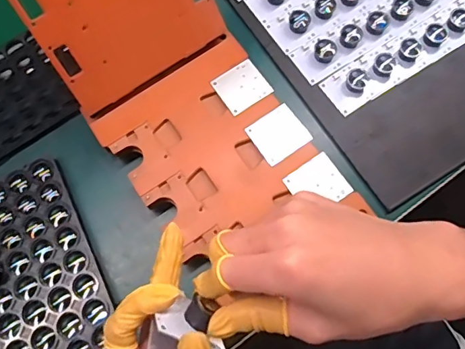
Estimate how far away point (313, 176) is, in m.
0.43
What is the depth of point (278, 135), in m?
0.45
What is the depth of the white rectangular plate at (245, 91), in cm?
47.1
